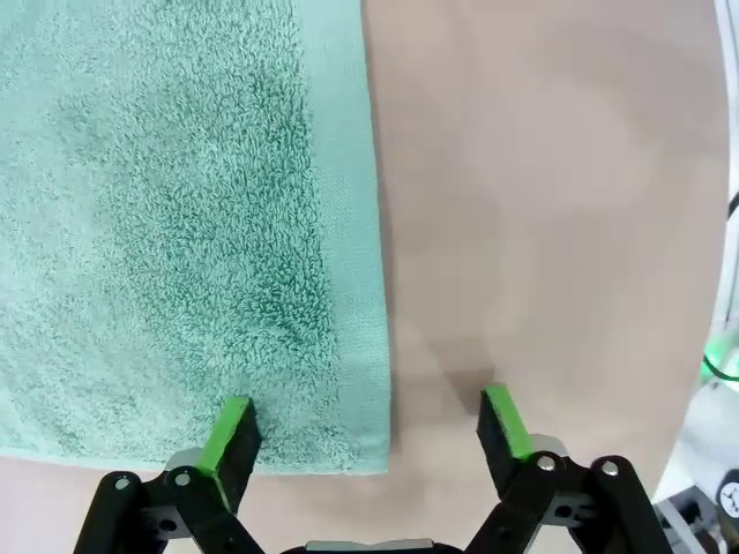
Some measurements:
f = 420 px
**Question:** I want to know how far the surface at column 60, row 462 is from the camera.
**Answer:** 15.2 centimeters

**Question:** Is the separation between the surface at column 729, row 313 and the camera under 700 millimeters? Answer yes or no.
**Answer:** yes

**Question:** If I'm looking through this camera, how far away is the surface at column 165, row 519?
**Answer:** 8.8 centimeters

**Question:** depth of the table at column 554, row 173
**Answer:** 12.0 centimeters

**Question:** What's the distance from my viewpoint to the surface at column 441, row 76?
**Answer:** 10.9 centimeters

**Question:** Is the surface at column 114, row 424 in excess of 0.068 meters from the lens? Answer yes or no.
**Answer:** yes

